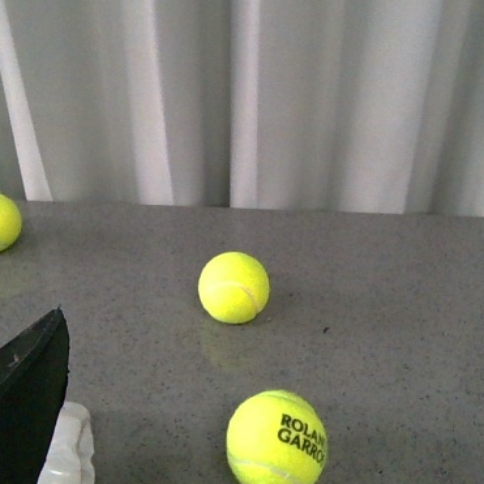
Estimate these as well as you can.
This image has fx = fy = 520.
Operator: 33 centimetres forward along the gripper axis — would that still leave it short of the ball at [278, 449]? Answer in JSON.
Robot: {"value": false}
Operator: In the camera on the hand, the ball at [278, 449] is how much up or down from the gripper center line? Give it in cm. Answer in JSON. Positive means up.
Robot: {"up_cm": -22.6}
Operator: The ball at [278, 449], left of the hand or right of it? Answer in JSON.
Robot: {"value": "right"}
